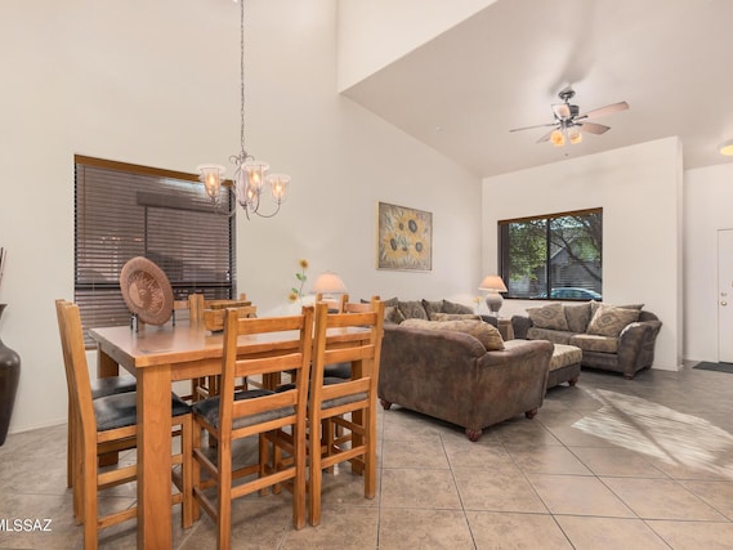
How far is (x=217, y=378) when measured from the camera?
295 centimetres

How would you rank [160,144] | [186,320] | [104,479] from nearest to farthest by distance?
[104,479]
[186,320]
[160,144]

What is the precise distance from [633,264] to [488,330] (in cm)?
383

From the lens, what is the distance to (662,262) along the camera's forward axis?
5.35 metres

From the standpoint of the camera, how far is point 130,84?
3.48 m

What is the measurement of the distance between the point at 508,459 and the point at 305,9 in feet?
16.9

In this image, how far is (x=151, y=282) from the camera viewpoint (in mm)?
2425

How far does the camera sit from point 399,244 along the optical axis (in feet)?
19.4

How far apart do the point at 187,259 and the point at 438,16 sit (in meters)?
3.41

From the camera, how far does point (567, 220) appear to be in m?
6.48

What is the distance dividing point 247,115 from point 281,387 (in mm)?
3168

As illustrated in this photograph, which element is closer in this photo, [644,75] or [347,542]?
[347,542]

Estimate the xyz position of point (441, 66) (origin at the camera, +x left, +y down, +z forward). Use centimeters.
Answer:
(-80, -226, 439)

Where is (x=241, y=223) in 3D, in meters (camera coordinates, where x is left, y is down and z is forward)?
(1.33, -0.55, 4.25)

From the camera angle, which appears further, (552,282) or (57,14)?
(552,282)

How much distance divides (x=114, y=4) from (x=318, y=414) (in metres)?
3.87

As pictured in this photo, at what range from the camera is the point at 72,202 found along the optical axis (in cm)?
320

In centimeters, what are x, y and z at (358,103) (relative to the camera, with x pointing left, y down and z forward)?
(11, -230, 540)

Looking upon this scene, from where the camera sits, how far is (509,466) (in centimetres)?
251

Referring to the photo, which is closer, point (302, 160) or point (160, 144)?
point (160, 144)

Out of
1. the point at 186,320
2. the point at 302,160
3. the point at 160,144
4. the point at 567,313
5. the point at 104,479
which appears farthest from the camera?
the point at 567,313

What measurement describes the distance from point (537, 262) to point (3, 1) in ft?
23.1

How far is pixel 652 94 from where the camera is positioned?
4.41m
